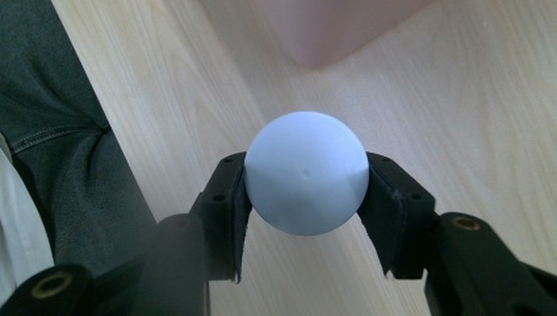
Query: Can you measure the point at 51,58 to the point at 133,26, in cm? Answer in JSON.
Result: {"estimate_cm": 15.2}
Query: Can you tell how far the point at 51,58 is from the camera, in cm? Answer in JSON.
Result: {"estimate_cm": 29.9}
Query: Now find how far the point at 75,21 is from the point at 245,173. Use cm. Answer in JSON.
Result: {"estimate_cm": 22.5}
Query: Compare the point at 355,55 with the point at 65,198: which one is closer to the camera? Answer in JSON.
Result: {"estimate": "point at 355,55"}
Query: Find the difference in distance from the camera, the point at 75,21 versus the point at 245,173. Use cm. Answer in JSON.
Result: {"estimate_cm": 12.8}
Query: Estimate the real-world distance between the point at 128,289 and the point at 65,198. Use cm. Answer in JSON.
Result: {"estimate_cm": 30.0}
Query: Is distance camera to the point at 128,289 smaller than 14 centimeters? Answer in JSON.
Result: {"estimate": true}
